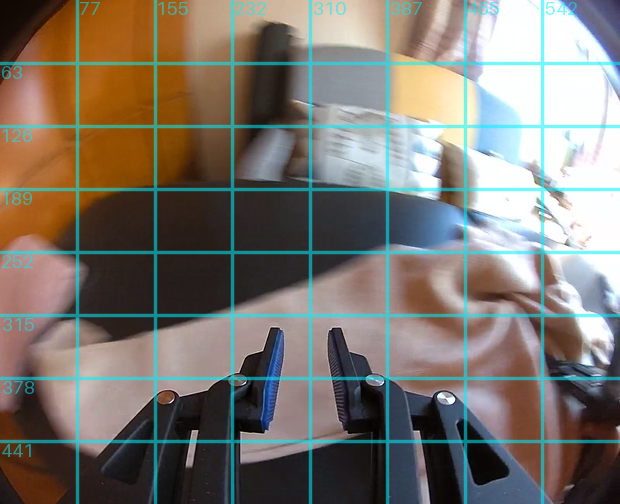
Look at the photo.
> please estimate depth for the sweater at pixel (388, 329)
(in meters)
Roughly 0.231 m
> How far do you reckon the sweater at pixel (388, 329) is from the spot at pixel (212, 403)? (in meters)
Roughly 0.205 m
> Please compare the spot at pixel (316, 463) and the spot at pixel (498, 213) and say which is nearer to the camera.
The spot at pixel (316, 463)
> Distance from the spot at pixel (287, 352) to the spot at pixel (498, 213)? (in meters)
Roughly 0.946 m
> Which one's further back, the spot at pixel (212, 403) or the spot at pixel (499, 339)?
The spot at pixel (499, 339)
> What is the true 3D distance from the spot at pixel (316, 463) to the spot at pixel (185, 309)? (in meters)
Roughly 0.210 m
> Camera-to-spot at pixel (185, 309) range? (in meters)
Roughly 0.247 m
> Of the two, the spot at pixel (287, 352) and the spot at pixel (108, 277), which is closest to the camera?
The spot at pixel (287, 352)
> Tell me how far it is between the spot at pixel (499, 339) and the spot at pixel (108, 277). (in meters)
Roughly 0.525 m
